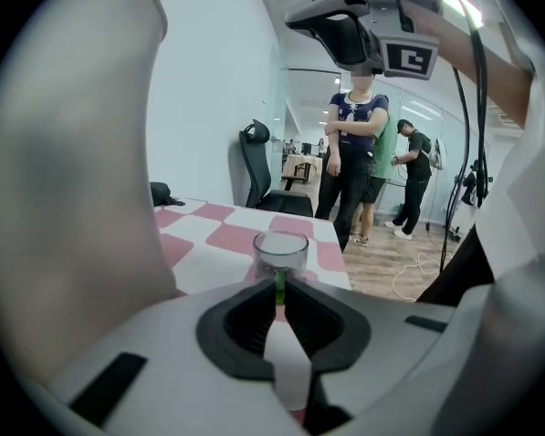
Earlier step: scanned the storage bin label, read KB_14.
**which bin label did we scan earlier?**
The scanned bin label was KB_14.

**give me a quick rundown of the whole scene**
The view looks out past a gripper's black jaws to a clear cup on a table with a pink and white checked cover. Behind it are a black office chair and a few people standing on a wood-look floor. The room is bright, with white walls and some cables hanging on the right.

**depth of the black swivel chair near (256,166)
I need it in centimetres. Reply in plain English.**
Judging by eye, the black swivel chair near (256,166) is 101.5 centimetres from the camera.

**How big is the depth gap between the point near (214,88) and the surface at (345,300), in centimetres? Reply in plain English.**
The distance from the camera to the point near (214,88) exceeds that to the surface at (345,300) by 47.2 centimetres.

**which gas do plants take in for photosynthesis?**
Carbon dioxide

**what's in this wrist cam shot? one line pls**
A gripper with black jaws is at a clear cup on a pink and white checked table, with people standing in an office-like room behind.

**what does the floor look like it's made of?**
Wood, or a wood-look covering

**Next, the distance between the point near (214,88) and the black swivel chair near (256,166). I need it in centimetres. Reply in plain English.**
A string stretched from the point near (214,88) to the black swivel chair near (256,166) would measure 59.9 centimetres.

